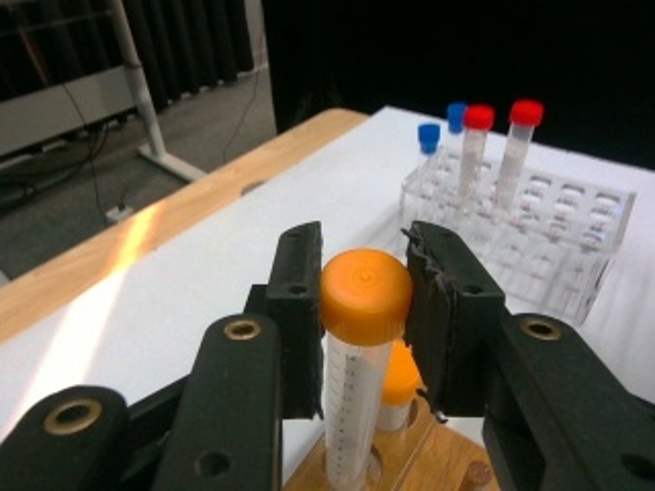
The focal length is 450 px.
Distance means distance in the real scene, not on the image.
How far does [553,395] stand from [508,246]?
0.953 ft

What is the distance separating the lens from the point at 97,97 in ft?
5.172

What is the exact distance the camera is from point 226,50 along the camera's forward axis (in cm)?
244.2

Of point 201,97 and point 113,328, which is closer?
point 113,328

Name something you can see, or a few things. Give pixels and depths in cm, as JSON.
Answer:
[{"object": "orange-capped tube", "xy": [365, 295], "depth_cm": 8.7}]

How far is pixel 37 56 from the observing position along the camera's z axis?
1.756m

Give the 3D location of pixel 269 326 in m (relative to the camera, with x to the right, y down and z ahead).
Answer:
(-0.009, 0.013, 0.071)

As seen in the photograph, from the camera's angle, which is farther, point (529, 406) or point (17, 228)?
point (17, 228)

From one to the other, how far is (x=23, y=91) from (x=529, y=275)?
209.6 centimetres

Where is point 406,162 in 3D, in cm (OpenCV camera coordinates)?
(9.2, -9.7, 52.2)

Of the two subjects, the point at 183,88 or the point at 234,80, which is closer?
the point at 183,88

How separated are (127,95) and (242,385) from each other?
1859 mm

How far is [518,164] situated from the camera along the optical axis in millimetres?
346

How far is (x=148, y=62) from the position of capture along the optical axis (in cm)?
211.8

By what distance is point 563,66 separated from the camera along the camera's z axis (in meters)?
0.890

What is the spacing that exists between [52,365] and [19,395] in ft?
0.087

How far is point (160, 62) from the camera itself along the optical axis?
7.207ft

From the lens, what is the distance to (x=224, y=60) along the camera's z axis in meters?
2.472
